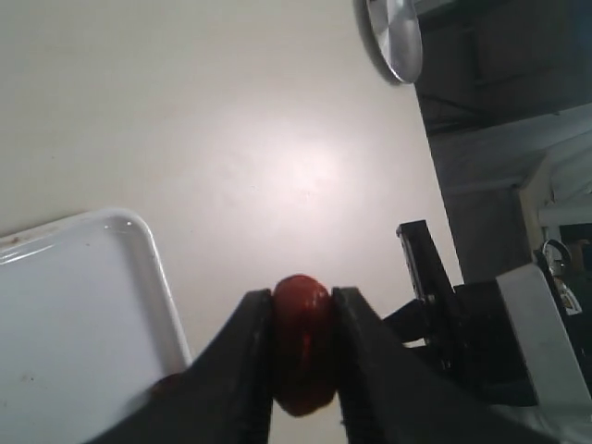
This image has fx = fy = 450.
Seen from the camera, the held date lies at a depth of 10.3 cm.
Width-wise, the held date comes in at 1.4 cm.
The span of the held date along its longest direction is 3.2 cm.
